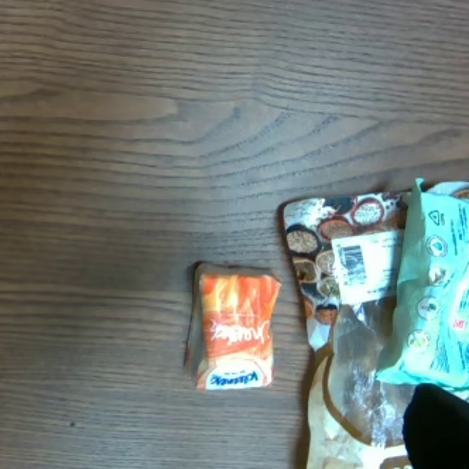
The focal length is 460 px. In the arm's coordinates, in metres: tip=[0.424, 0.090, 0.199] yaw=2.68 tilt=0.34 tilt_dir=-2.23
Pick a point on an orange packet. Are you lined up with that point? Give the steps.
Orange packet: pixel (236, 290)
Going straight down, the gripper lands at: (160, 255)
Offset right in the image ~ 0.045 m
Offset up in the image ~ -0.017 m
Image right, in the arm's axes = (cos(yaw), sin(yaw)) = (cos(2.68), sin(2.68)) = (-0.895, 0.445)
Image up, in the arm's axes = (-sin(yaw), cos(yaw)) = (-0.445, -0.895)
Move = offset right * image right + offset up * image up = 0.045 * (-0.895, 0.445) + (-0.017) * (-0.445, -0.895) = (-0.033, 0.035) m
New position = tip + move = (0.424, 0.090) + (-0.033, 0.035) = (0.391, 0.125) m
Distance to move = sqrt((-0.033)**2 + 0.035**2) = 0.048 m
Lined up (within 0.02 m)? 0.048 >= 0.02, so no
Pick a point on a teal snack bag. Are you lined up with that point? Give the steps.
Teal snack bag: pixel (462, 226)
Going straight down, the gripper lands at: (160, 255)
Offset right in the image ~ 0.173 m
Offset up in the image ~ 0.023 m
Image right, in the arm's axes = (cos(yaw), sin(yaw)) = (cos(2.68), sin(2.68)) = (-0.895, 0.445)
Image up, in the arm's axes = (-sin(yaw), cos(yaw)) = (-0.445, -0.895)
Move = offset right * image right + offset up * image up = 0.173 * (-0.895, 0.445) + 0.023 * (-0.445, -0.895) = (-0.165, 0.056) m
New position = tip + move = (0.424, 0.090) + (-0.165, 0.056) = (0.259, 0.146) m
Distance to move = sqrt((-0.165)**2 + 0.056**2) = 0.174 m
Lined up (within 0.02 m)? 0.174 >= 0.02, so no
